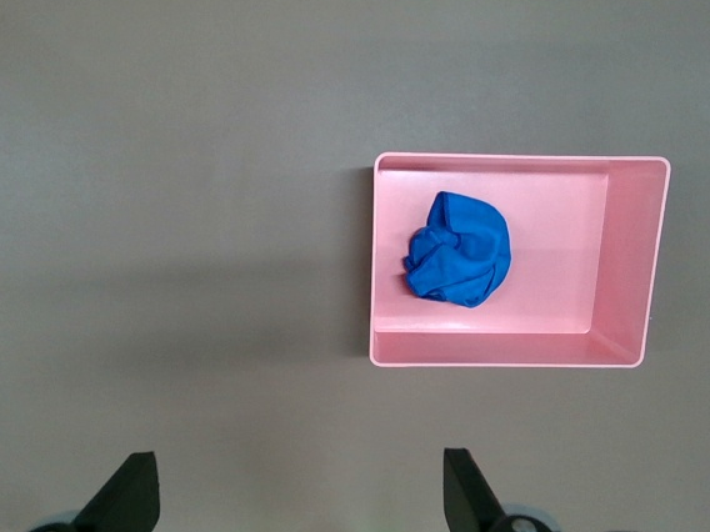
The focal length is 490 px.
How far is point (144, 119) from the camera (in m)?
0.606
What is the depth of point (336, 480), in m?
0.707
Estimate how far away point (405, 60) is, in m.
0.592
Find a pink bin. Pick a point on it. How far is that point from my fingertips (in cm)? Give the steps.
Where the fingertips would meet: at (300, 458), depth ≈ 16.4 cm
Pink bin: at (630, 269), depth ≈ 58.2 cm
Forward = object depth − fingertip depth = 58.2 − 16.4 = 41.8 cm
Right of the fingertips ≈ 37.2 cm
Down from the fingertips ≈ -7.7 cm
Total distance = √(forward² + right² + down²) = √(41.8² + 37.2² + (-7.7)²) = 56.5 cm
